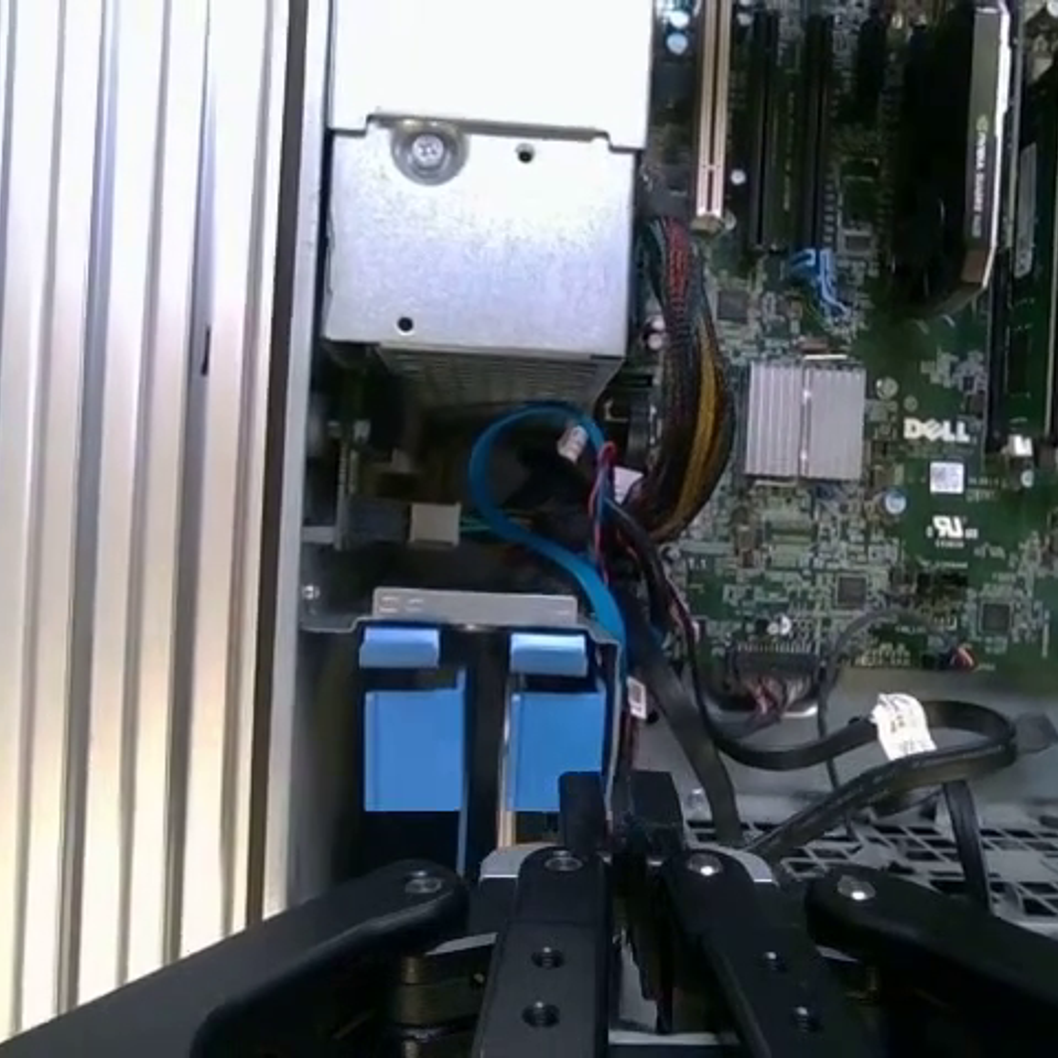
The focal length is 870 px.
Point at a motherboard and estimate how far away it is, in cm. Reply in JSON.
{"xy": [935, 463], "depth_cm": 32.9}
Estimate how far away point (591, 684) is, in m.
0.192
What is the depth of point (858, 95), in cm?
32.5
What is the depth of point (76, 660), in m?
0.337
